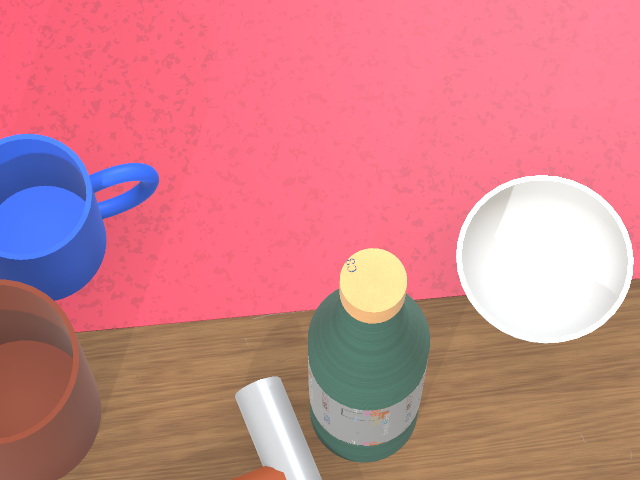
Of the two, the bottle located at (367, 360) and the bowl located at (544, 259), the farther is the bowl.
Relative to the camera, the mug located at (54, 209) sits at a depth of 112.9 cm.
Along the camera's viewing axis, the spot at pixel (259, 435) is 106.7 cm out.
